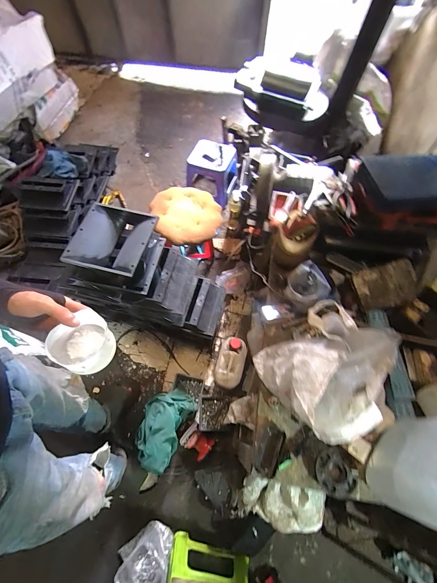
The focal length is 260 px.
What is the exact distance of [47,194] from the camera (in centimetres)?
142.4

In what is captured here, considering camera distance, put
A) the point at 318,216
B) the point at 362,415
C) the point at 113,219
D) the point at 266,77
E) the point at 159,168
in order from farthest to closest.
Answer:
the point at 159,168, the point at 266,77, the point at 113,219, the point at 318,216, the point at 362,415

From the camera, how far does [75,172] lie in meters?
1.421

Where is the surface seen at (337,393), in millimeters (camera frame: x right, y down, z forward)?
(224, 191, 497)

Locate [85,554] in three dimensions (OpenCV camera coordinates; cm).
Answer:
(-50.5, 100.1, 100.7)

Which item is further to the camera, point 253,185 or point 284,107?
point 253,185

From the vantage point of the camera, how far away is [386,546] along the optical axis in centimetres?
100.2

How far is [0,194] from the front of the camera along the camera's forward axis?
1.554m

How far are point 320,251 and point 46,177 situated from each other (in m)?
1.431

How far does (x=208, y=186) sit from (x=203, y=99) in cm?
86.1

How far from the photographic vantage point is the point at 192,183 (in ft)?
5.706

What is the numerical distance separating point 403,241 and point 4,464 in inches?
43.23

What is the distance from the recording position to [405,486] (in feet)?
1.625

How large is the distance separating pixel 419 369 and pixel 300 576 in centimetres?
93.1

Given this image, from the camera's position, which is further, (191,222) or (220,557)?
(191,222)

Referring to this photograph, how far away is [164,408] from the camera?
40.20 inches

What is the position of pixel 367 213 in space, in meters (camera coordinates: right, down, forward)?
(0.421, -0.219, 0.747)

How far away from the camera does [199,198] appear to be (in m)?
1.340

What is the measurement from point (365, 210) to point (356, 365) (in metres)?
0.460

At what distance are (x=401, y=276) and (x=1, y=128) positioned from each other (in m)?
2.014

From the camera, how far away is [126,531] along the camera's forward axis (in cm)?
103.0

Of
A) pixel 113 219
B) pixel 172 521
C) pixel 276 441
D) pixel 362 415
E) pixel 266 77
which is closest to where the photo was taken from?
pixel 362 415

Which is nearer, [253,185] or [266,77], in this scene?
[266,77]
